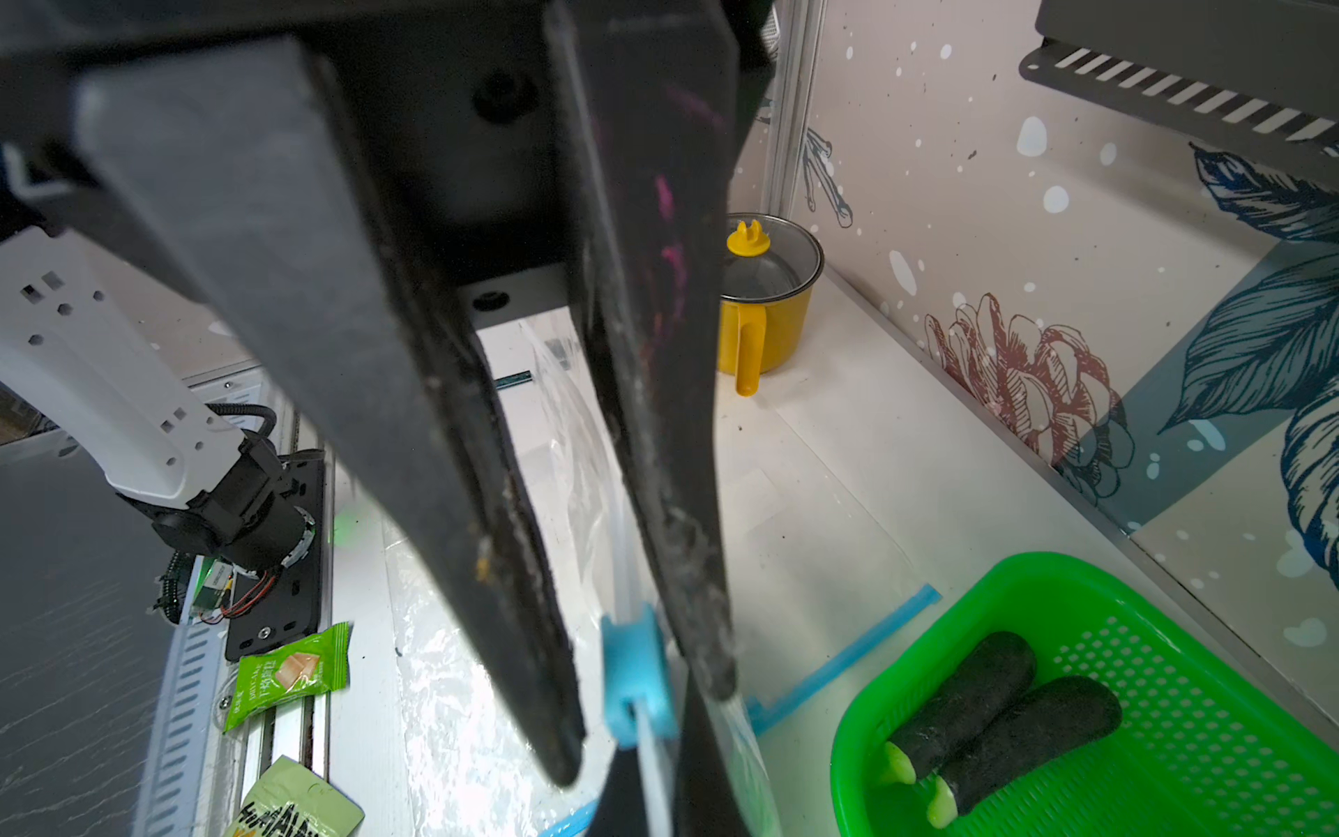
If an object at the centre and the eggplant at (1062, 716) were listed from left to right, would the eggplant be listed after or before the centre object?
after

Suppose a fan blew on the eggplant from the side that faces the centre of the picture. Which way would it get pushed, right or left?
right

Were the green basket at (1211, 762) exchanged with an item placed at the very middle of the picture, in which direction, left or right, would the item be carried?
right

